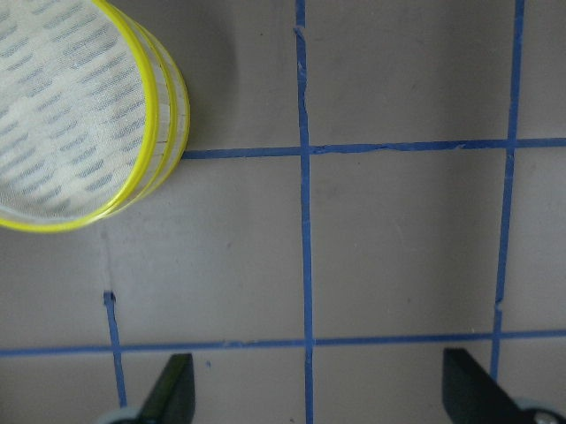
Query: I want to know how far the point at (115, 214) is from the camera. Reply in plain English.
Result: Along the camera's viewing axis, the point at (115, 214) is 49 centimeters out.
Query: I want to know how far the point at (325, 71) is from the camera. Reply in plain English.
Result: Along the camera's viewing axis, the point at (325, 71) is 46 centimeters out.
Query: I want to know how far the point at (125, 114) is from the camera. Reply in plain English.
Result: Along the camera's viewing axis, the point at (125, 114) is 38 centimeters out.
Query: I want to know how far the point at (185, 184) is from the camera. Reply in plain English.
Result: Along the camera's viewing axis, the point at (185, 184) is 48 centimeters out.
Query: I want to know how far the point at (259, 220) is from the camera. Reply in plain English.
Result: Along the camera's viewing axis, the point at (259, 220) is 49 centimeters out.
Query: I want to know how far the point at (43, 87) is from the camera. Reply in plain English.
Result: Along the camera's viewing axis, the point at (43, 87) is 38 centimeters out.
